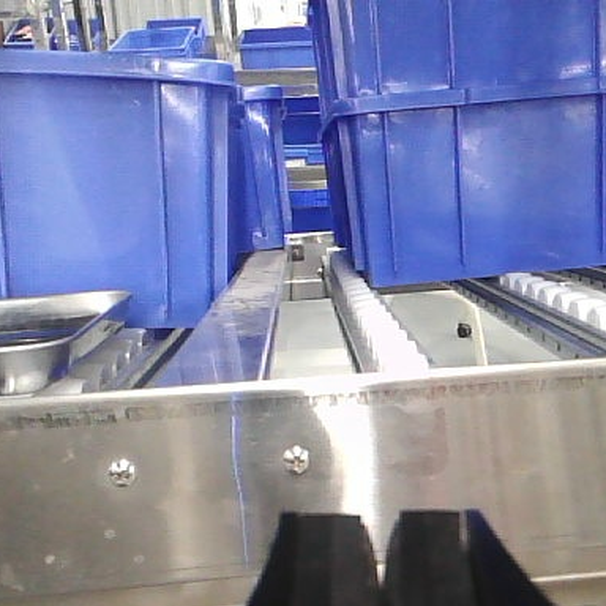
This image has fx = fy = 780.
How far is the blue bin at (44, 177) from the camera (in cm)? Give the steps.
Physical size ~ 14.7 cm
Edge pixels: (39, 294), (50, 56)
Apparent size = sqrt((50 - 39)**2 + (294 - 56)**2) = 238 px
Distance from the camera = focal length * physical size / apparent size = 780 * 14.7 / 238 = 48.2 cm
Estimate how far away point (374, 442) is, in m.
0.27
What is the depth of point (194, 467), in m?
0.26
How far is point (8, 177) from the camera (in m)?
0.49
